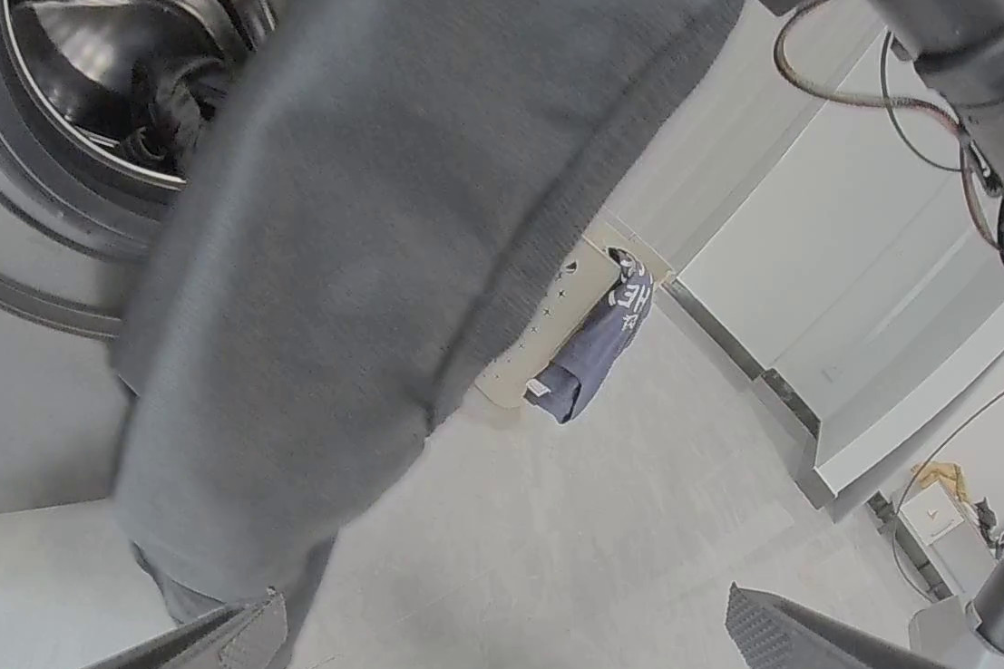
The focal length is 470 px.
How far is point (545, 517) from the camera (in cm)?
74.3
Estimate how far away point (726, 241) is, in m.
2.313
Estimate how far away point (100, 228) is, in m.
0.215
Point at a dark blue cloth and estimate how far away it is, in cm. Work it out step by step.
Position in the image: (584, 360)
Endpoints: (550, 413), (641, 266)
Span in the image = sqrt((641 - 550)^2 + (413 - 266)^2) = 173 px
True span ≈ 26.7 cm
Depth = focal length * true span / span in the image = 470 * 26.7 / 173 = 72.5 cm
